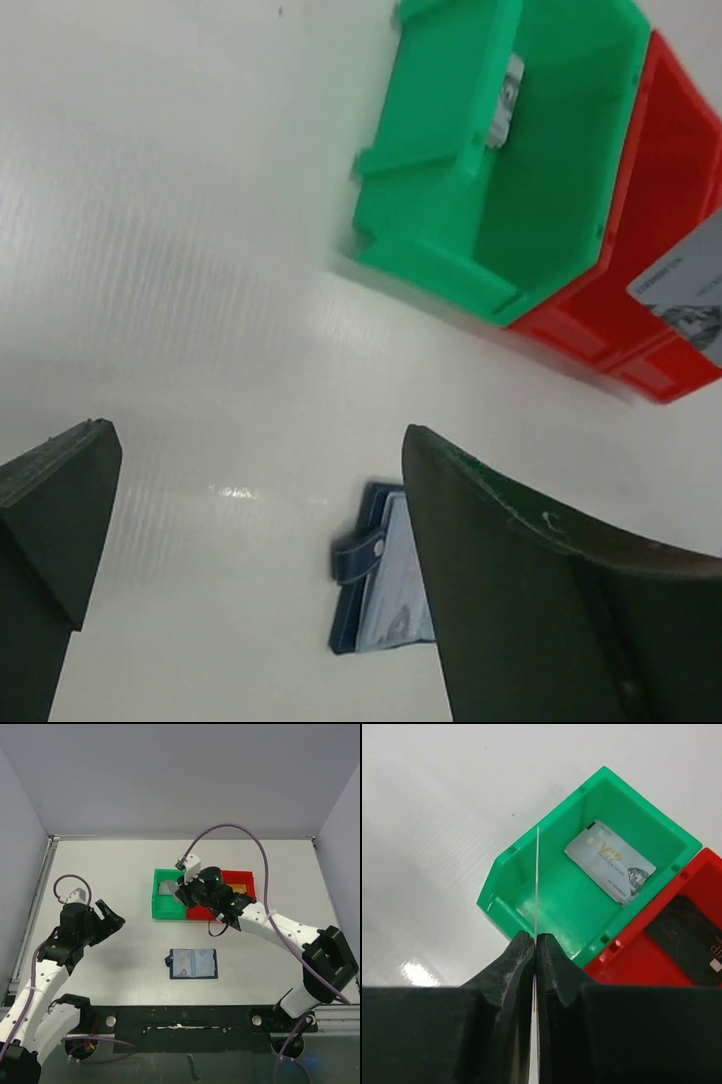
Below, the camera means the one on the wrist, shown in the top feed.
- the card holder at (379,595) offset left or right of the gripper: right 6.5 cm
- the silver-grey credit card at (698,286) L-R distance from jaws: right 17.9 cm
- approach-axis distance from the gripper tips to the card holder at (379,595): 3.2 cm
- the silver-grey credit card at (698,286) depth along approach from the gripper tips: 9.9 cm
